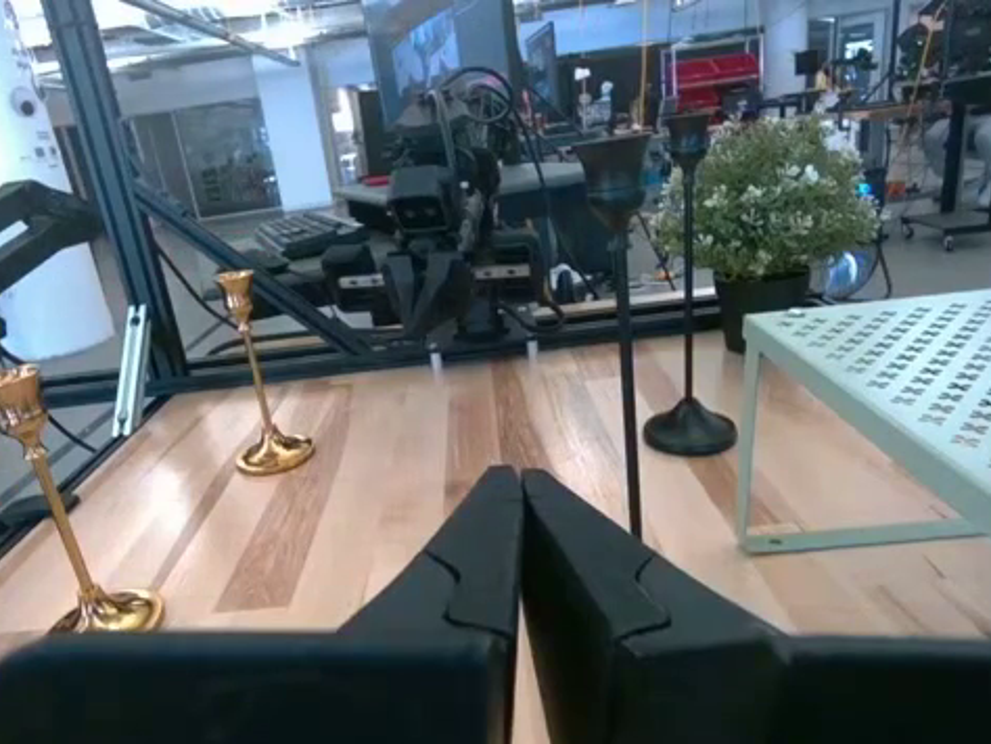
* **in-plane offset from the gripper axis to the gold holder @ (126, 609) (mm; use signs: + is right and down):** [-198, 204]
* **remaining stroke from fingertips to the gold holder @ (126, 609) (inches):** 9
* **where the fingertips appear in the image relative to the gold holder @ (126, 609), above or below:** above
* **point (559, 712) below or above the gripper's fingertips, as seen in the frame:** below
